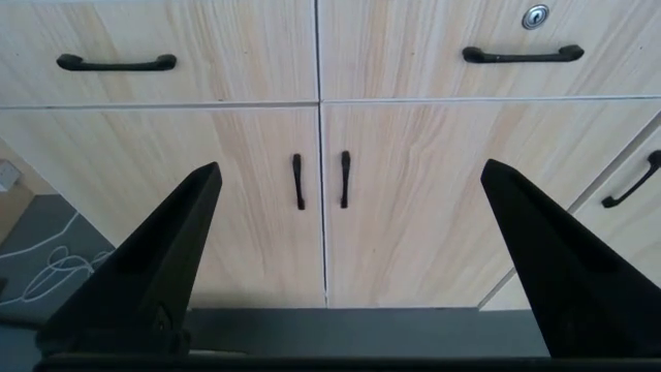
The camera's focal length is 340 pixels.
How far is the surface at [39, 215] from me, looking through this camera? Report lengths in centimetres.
It's roughly 131.6 centimetres from the lens.

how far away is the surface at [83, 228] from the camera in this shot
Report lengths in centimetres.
Estimated at 127.8 centimetres.

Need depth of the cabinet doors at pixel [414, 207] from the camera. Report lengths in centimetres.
I'd estimate 57.4 centimetres.

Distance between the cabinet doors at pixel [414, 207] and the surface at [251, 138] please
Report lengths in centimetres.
It's about 30.0 centimetres.

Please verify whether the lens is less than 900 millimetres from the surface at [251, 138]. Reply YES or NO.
YES

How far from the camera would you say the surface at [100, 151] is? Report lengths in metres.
Around 0.437 metres.

